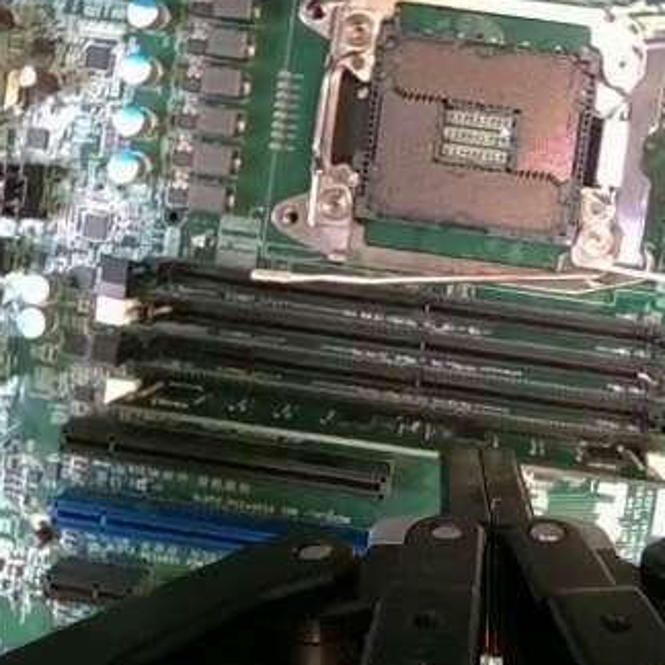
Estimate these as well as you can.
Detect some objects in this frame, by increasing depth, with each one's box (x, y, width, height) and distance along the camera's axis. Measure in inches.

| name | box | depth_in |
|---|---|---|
| black memory slot | [62, 417, 330, 82] | 8.5 |
| blue expansion slot | [51, 488, 316, 64] | 8.5 |
| black memory slot | [123, 330, 538, 87] | 8.6 |
| black expansion slot | [41, 556, 109, 49] | 8.7 |

